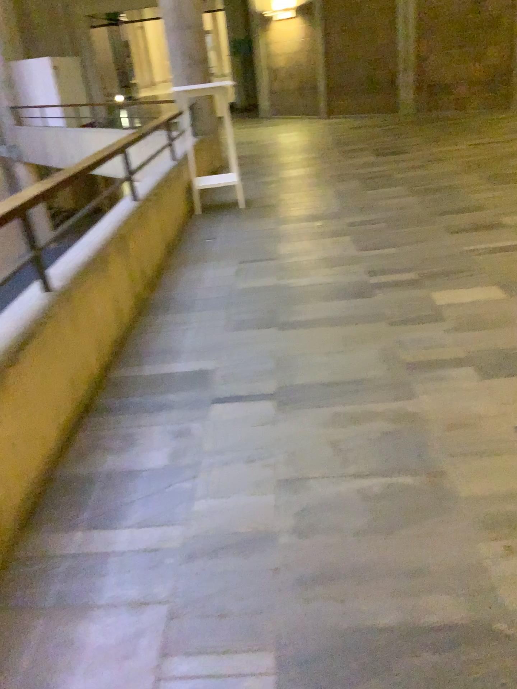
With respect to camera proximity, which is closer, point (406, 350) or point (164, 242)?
point (406, 350)

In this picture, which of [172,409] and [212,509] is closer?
[212,509]

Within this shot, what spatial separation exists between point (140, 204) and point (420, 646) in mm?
3377

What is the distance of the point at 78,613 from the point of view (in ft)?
5.44

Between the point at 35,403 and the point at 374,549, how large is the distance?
4.55 feet

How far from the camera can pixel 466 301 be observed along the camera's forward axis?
3256mm

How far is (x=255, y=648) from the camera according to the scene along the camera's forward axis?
1.50 meters

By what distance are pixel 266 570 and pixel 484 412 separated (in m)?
1.12

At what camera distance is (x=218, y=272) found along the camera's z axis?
4.21m

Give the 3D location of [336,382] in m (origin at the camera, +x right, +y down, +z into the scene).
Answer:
(0.37, 0.21, 2.65)

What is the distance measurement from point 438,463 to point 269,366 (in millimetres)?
1035

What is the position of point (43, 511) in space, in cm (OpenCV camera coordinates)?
(-77, 63, 207)

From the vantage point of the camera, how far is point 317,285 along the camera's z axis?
375cm

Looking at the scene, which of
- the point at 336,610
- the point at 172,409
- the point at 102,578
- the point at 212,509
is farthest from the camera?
the point at 172,409

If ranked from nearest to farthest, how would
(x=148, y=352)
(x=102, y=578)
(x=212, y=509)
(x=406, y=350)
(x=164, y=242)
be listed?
1. (x=102, y=578)
2. (x=212, y=509)
3. (x=406, y=350)
4. (x=148, y=352)
5. (x=164, y=242)

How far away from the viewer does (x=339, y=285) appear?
3713 millimetres

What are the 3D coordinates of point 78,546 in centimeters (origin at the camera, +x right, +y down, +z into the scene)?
(-59, 69, 190)

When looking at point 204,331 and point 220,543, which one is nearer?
point 220,543

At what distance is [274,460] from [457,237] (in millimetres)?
2851

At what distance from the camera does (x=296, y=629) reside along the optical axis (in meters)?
1.54

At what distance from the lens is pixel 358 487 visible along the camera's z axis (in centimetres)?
201

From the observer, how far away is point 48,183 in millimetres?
2527

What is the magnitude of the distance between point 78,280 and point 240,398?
0.99 m
